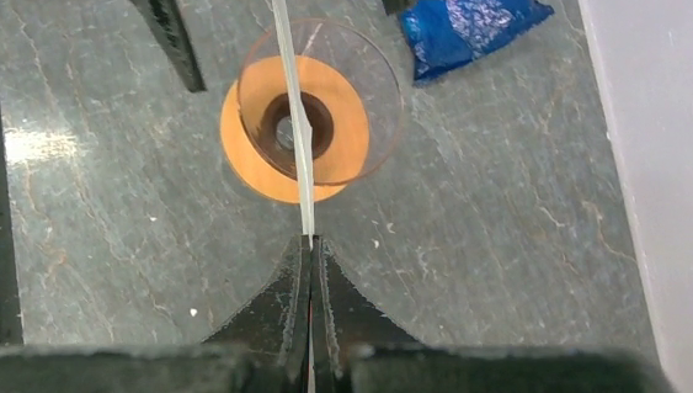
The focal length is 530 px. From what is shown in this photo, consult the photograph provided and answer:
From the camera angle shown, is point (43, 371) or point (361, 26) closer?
point (43, 371)

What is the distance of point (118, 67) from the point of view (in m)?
0.518

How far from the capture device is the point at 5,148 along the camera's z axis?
0.475 meters

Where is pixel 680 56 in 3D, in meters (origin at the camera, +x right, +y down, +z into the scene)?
(0.383, -0.162, 0.624)

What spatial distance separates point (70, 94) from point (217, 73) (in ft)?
0.475

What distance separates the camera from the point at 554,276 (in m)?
0.653

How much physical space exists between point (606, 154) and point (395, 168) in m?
0.301

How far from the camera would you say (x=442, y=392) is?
33 mm

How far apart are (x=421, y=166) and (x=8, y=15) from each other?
1.488 ft

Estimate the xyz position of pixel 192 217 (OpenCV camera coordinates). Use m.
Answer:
(-0.154, 0.021, 0.522)

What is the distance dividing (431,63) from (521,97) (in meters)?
0.140

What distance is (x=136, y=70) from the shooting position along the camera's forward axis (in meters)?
0.523

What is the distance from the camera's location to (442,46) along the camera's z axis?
0.610 meters

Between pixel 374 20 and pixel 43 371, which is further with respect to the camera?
pixel 374 20

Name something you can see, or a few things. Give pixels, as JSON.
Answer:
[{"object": "filter", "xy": [287, 38]}, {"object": "dripper", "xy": [249, 157]}]

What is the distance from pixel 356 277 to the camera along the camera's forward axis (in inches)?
22.46

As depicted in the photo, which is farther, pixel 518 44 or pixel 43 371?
pixel 518 44

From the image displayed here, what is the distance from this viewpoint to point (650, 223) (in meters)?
0.687
